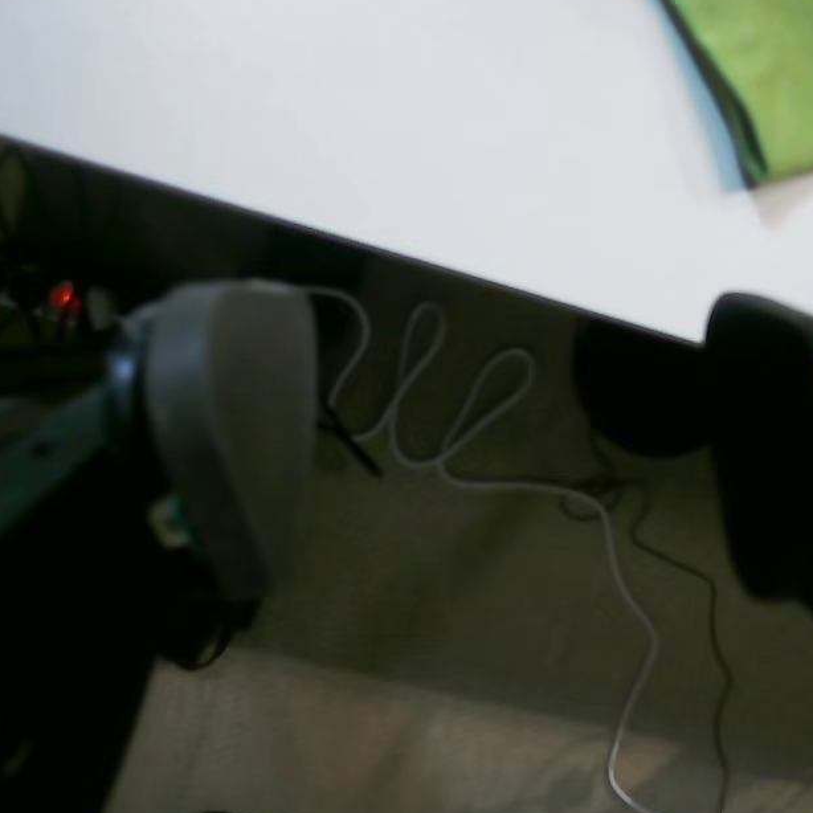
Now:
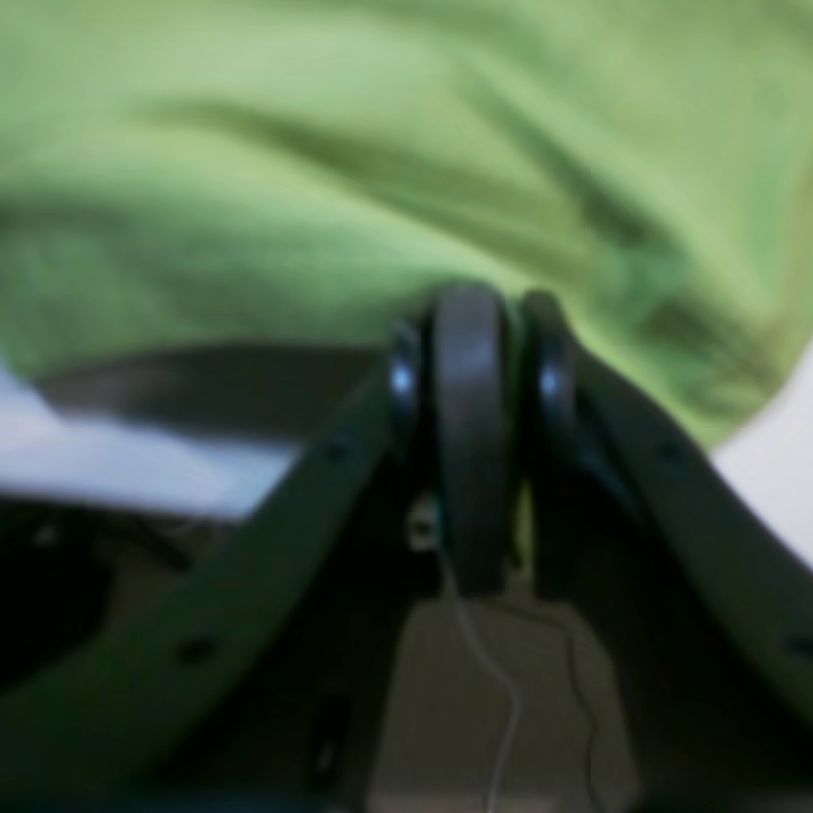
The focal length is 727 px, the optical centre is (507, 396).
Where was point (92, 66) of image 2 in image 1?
out of view
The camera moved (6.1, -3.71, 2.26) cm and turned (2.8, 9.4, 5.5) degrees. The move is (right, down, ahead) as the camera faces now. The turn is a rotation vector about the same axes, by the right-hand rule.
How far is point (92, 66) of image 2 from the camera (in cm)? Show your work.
In image 1: out of view, so can't triangulate
Depth: about 12.1 cm
